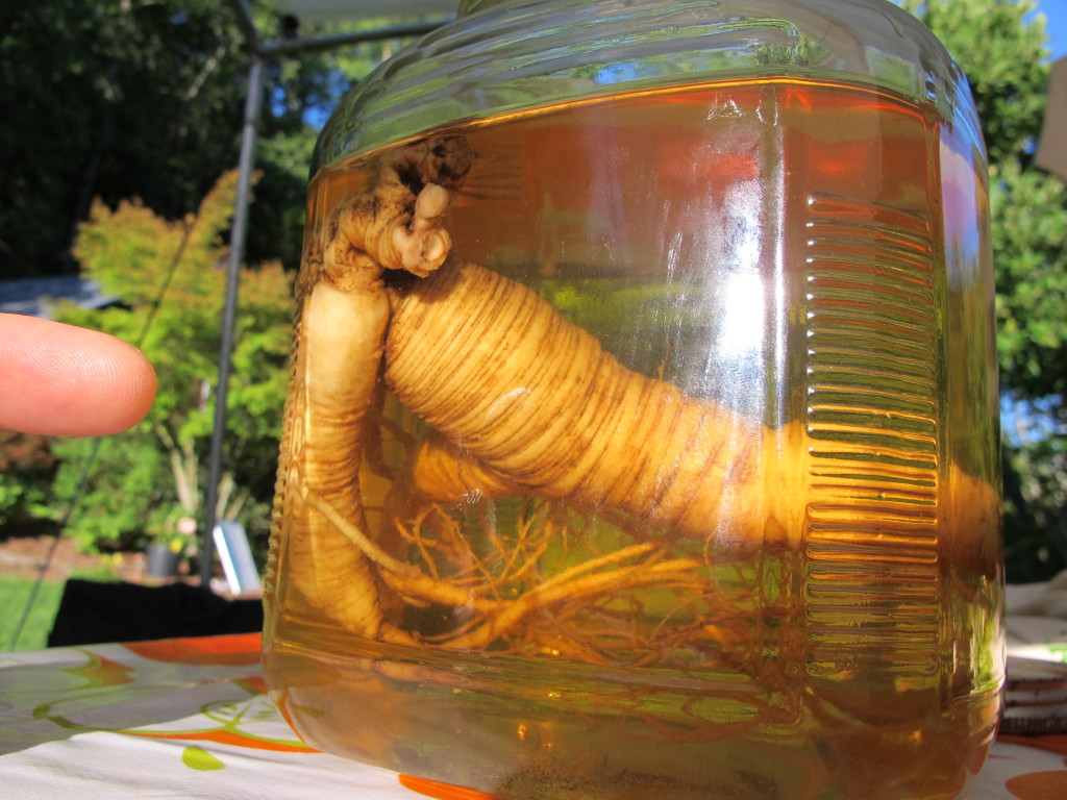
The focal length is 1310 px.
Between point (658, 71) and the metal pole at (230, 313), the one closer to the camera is point (658, 71).
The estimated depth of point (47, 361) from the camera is 1.18 m.
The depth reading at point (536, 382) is 1.25 m.
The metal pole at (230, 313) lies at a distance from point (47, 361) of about 2.52 m.
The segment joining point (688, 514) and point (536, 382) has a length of 0.19 m.
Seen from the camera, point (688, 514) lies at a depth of 1.20 m.
